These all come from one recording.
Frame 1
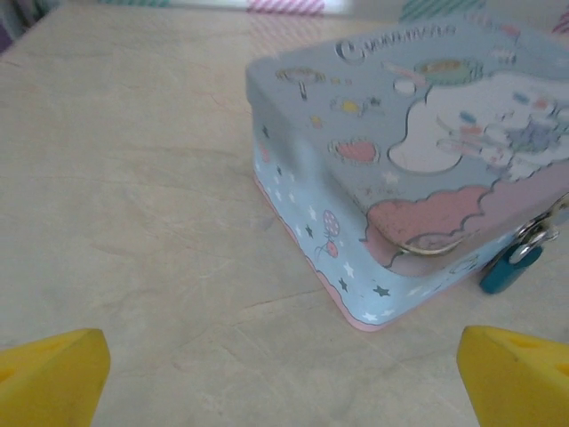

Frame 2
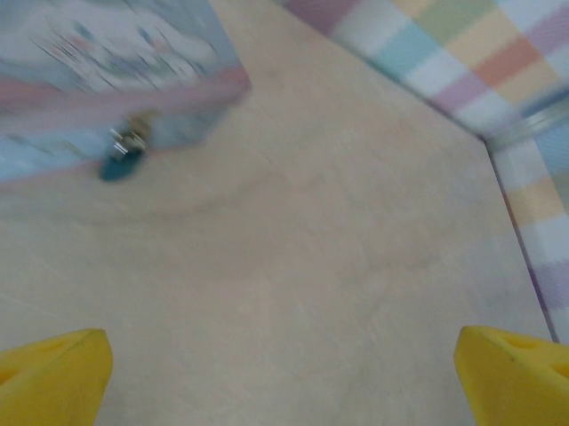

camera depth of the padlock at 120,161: 8.7 inches
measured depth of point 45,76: 6.3 inches
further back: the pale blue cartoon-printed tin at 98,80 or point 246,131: point 246,131
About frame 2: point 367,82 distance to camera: 20.9 inches
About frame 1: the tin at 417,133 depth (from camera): 5.6 inches
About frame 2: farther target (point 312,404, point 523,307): point 523,307
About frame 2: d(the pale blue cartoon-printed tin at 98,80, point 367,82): 17.4 inches
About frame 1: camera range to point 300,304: 6.9 inches
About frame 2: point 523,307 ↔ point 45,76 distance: 27.6 inches
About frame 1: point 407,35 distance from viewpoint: 7.6 inches
